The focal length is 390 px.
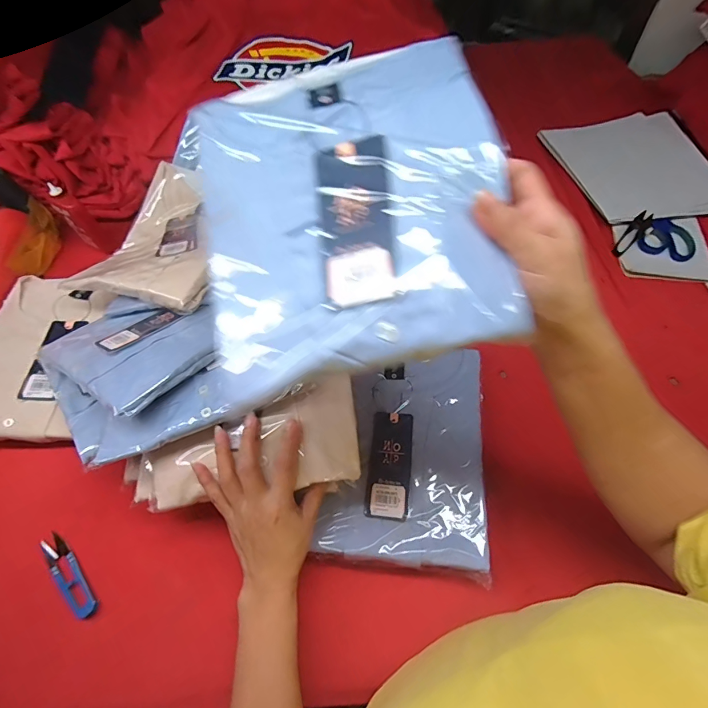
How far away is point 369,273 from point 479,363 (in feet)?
0.985

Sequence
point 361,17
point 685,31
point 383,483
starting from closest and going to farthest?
point 383,483 → point 361,17 → point 685,31

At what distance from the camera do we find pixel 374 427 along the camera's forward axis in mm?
459

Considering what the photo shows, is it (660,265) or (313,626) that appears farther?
(660,265)

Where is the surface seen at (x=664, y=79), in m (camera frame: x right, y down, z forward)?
(0.613, -0.541, 0.762)

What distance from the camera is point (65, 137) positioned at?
556 mm

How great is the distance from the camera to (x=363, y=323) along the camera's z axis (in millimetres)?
223

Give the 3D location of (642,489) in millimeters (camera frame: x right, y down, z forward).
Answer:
(222, 104, 297)

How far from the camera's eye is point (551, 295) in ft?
0.790

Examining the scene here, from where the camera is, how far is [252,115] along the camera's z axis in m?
0.298

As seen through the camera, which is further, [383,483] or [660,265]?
[660,265]

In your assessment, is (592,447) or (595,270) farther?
(595,270)

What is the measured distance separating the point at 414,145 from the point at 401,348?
0.136 meters

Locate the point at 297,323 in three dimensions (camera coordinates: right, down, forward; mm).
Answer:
(-35, -19, 238)

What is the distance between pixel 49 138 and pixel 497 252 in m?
0.648

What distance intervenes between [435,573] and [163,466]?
29.3 cm

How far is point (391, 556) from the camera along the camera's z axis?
38.6cm

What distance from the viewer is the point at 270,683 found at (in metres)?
0.310

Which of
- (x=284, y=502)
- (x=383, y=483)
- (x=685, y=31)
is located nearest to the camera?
(x=284, y=502)

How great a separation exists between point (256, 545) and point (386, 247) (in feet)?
0.969

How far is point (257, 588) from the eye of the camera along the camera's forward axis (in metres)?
0.352

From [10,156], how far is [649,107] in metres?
1.114

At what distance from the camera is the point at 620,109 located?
769mm
